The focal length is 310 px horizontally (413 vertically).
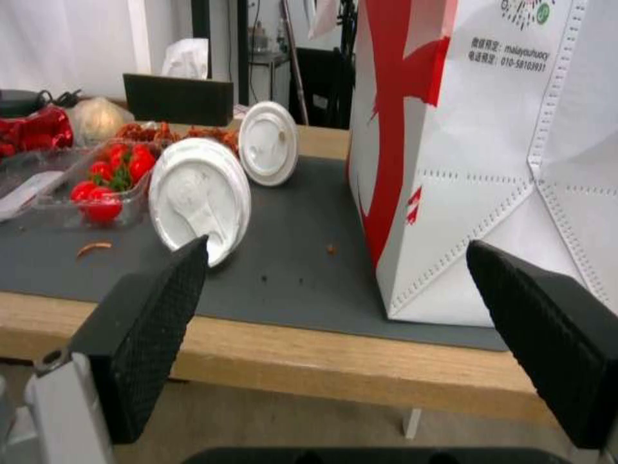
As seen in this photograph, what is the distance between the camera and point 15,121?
0.459 metres

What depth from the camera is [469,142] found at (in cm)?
21.2

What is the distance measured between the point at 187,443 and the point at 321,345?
0.968m

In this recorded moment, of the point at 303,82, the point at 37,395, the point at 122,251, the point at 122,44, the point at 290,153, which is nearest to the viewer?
the point at 37,395

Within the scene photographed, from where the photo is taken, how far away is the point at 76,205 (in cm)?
32.9

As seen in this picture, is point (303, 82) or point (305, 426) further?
point (303, 82)

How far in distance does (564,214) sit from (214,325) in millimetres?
272

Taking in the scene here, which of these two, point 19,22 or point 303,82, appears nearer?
point 19,22

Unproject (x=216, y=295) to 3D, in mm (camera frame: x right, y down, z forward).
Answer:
(-81, 40, 272)

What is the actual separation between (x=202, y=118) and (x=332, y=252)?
1.780 ft

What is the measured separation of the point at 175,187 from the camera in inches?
10.83

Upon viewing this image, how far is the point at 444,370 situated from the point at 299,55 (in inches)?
107.16

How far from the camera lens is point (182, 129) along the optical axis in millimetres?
694

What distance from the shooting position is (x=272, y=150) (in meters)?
0.452

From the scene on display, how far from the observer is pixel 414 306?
254 mm

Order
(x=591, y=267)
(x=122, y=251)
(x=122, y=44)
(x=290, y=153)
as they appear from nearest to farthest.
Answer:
(x=591, y=267) → (x=122, y=251) → (x=290, y=153) → (x=122, y=44)

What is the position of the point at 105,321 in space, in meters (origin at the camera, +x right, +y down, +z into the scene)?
(-0.051, 0.016, 0.078)

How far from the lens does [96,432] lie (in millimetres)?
61

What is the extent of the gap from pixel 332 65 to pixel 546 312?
2.708m

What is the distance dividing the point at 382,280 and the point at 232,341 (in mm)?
128

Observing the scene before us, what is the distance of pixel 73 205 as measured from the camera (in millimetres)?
330

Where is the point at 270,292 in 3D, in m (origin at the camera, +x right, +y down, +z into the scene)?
(-0.036, 0.039, 0.278)

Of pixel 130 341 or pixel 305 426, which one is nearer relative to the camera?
pixel 130 341
